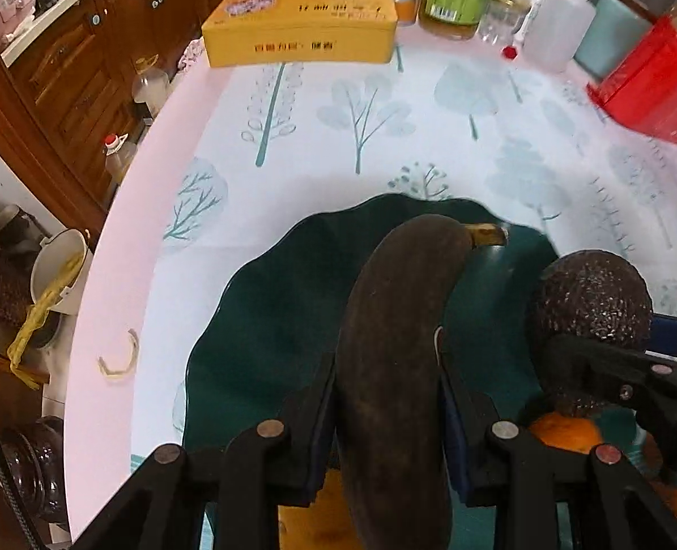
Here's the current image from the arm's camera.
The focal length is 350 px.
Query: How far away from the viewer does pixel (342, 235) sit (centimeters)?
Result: Approximately 18 cm
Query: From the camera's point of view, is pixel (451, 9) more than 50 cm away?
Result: No
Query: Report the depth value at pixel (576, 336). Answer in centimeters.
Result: Approximately 10 cm
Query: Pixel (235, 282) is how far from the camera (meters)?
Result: Approximately 0.17 m
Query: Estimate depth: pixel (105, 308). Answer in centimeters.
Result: Approximately 19 cm
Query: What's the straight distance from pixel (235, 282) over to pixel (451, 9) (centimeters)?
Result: Approximately 35 cm
